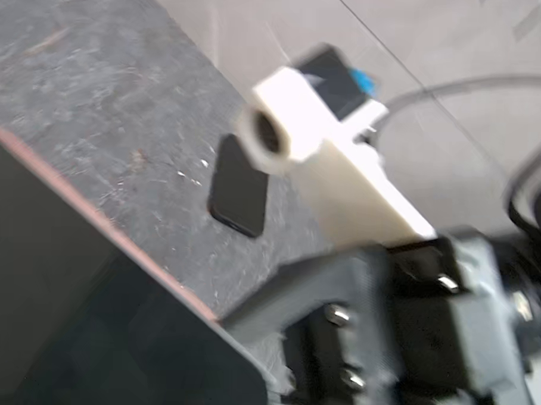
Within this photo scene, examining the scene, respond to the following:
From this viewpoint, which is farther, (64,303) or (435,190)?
(435,190)

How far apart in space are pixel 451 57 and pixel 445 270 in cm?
52.8

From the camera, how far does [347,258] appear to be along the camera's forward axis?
147mm

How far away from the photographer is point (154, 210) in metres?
0.422

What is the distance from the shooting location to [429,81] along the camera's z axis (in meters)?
0.619

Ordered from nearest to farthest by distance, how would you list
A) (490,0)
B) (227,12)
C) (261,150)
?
(261,150)
(490,0)
(227,12)

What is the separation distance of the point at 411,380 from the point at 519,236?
0.284ft

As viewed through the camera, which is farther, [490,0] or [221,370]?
[490,0]

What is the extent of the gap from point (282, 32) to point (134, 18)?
235mm

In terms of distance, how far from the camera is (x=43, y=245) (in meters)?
0.127

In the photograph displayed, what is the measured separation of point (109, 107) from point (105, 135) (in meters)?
0.047

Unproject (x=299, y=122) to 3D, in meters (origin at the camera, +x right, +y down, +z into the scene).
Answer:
(0.010, -0.029, 0.163)

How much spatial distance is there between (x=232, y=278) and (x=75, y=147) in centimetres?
21.5

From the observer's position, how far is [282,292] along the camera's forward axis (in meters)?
0.143

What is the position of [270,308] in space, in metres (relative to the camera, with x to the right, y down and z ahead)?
(-0.001, 0.035, 0.141)

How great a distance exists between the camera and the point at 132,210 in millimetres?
403

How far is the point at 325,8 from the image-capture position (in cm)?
64.4

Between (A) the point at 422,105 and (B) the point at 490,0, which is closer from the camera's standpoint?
(B) the point at 490,0

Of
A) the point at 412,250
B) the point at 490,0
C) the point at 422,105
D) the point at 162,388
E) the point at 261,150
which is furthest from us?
the point at 422,105

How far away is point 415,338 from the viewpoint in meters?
0.143

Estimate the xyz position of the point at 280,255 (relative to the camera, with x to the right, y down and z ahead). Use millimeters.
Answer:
(9, 64, 512)

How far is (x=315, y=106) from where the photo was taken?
16.8cm

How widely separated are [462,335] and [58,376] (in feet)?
0.409
